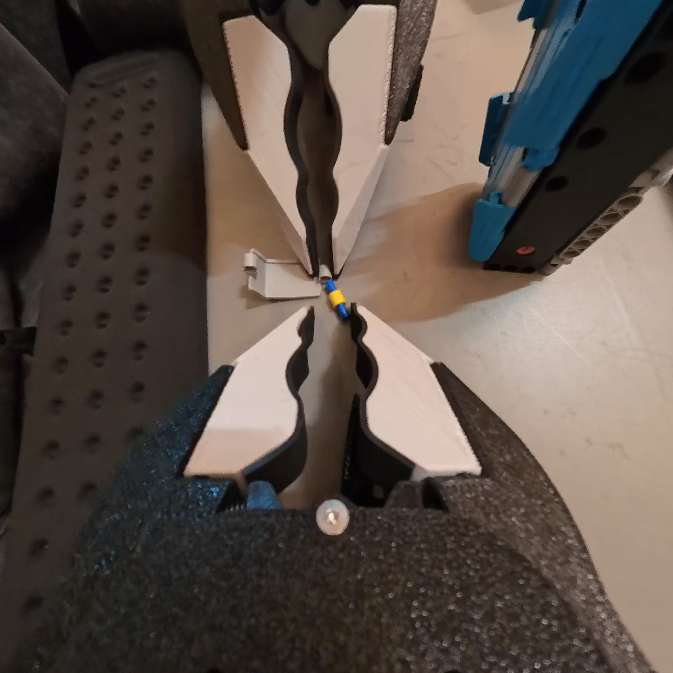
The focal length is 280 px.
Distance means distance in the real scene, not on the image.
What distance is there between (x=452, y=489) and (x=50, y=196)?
1.072 ft

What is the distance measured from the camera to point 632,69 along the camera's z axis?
63 millimetres

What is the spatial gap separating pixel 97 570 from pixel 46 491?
136mm

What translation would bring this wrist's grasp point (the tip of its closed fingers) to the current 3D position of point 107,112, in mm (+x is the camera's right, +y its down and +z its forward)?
(-158, -140, 44)

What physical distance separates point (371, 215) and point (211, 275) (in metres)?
0.104

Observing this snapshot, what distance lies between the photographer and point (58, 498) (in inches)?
5.25

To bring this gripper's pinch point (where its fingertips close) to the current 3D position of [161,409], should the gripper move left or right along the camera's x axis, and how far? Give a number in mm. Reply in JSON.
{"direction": "left", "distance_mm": 85}

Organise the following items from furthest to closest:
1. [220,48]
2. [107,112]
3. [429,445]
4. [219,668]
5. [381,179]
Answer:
[107,112] > [381,179] > [220,48] > [429,445] > [219,668]

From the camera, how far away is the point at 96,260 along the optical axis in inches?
6.51

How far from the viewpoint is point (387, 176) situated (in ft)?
0.570

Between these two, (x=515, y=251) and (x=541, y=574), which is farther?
(x=515, y=251)

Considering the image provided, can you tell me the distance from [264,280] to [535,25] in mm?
146

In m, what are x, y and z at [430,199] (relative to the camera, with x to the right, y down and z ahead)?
(0.055, -0.080, 0.165)

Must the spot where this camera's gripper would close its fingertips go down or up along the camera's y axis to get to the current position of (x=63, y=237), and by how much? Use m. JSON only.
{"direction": "up", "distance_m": 0.046}

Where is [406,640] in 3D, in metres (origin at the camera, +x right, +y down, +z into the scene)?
(0.010, 0.041, 0.038)

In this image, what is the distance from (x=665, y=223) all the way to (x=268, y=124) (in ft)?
0.645

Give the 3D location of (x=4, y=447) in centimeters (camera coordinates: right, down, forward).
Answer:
(-20.5, 6.9, 17.5)

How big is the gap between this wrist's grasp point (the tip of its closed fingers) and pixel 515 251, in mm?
89

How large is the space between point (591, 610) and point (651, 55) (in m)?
0.108

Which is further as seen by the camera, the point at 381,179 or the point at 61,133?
the point at 61,133

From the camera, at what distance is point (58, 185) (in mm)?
188

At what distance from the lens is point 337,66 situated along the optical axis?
0.108 m

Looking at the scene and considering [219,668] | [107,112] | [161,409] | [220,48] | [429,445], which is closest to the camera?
[219,668]

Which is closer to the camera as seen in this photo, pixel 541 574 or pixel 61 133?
pixel 541 574

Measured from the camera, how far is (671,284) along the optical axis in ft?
0.439

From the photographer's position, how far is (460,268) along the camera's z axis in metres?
0.153

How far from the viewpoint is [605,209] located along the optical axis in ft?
0.322
